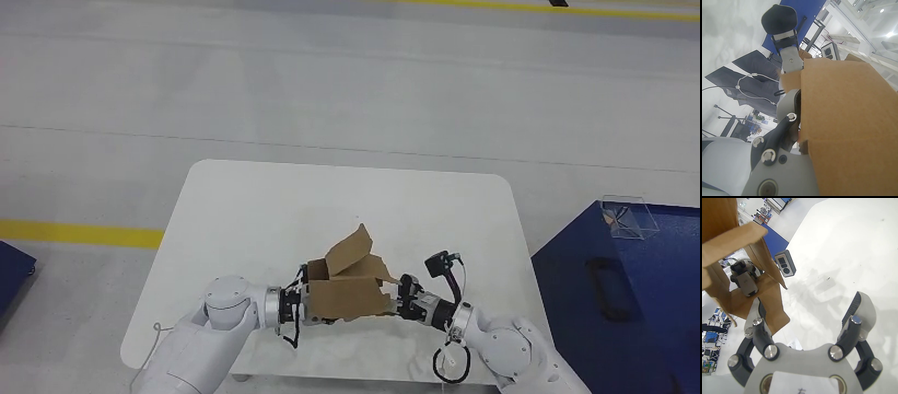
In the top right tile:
I'd like the distance from the camera to the carton located at (854,120).
Answer:
0.068 meters
Pick the nearer of the spot at pixel (723,9) and the spot at pixel (751,29).
Answer:
the spot at pixel (723,9)
Compute the norm of the vector from the spot at pixel (836,133) to the carton located at (854,120).
Answer:
0.019 meters
How far from the camera would you say the spot at pixel (720,29) is?
Answer:
0.164 meters
What's the camera depth reading for the spot at pixel (856,39)?
Answer:
5.372 meters
